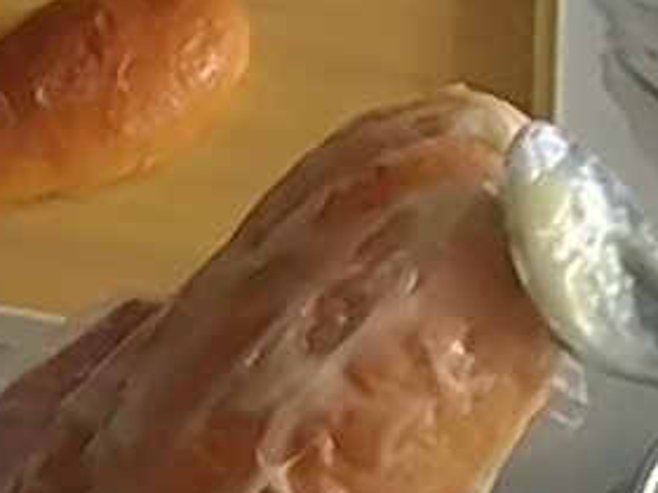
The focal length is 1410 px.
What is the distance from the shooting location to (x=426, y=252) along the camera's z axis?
30.1 centimetres

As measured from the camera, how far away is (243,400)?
28.8cm

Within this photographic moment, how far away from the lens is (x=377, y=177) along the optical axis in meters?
0.312

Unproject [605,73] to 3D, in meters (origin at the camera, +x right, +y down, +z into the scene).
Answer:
(0.115, -0.074, 0.625)

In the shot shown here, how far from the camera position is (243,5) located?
590 millimetres

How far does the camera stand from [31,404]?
32.8cm

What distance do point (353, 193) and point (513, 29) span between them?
33.2 centimetres

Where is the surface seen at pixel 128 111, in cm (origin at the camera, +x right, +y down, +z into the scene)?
(-7.8, -5.3, 54.8)

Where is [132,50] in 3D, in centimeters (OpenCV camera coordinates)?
(-7.6, -7.7, 54.7)

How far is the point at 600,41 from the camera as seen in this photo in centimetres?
63.2

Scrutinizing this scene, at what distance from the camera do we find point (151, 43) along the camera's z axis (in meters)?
0.548

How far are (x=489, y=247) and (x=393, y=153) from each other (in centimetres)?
3.0

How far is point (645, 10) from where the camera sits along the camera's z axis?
642 millimetres

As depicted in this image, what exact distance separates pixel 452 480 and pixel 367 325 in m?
0.035

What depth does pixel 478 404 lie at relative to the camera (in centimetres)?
29.7

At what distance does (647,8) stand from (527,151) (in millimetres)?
365
